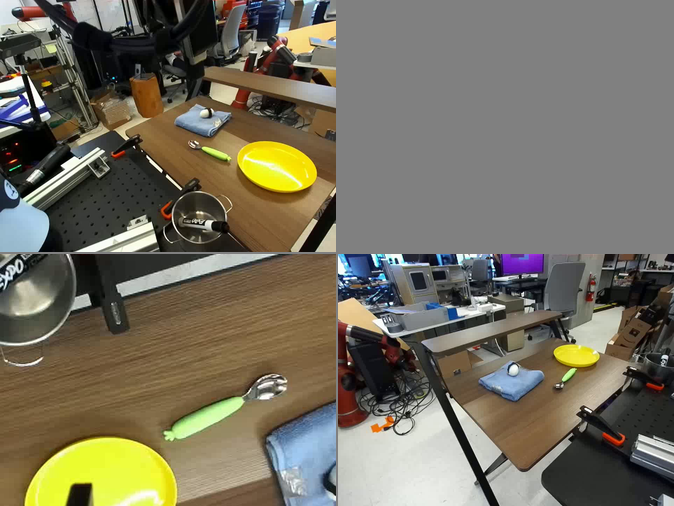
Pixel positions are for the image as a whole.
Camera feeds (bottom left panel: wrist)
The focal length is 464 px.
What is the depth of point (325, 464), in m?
0.599
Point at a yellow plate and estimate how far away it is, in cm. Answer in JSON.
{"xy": [109, 487], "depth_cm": 57.4}
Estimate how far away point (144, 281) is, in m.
0.472
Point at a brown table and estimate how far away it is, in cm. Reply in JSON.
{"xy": [178, 360], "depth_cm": 50.9}
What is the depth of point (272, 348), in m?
0.523
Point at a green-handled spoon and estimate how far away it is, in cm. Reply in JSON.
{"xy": [207, 417], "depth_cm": 53.6}
